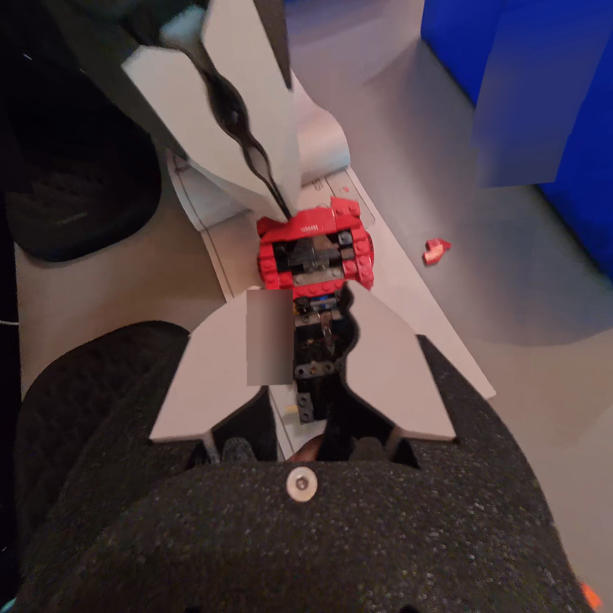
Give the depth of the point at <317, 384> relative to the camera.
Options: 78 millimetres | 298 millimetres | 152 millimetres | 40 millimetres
152 millimetres
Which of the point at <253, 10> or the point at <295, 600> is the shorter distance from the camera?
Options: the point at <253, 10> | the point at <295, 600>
the point at <295, 600>
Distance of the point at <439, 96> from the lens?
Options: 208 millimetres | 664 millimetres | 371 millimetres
208 millimetres
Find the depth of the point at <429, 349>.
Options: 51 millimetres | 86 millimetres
86 millimetres
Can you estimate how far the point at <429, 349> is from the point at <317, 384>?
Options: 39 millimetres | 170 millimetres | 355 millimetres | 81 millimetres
81 millimetres
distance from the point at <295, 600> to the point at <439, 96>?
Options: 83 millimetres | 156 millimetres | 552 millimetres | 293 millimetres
293 millimetres
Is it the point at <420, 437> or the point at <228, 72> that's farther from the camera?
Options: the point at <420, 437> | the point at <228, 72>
the point at <228, 72>
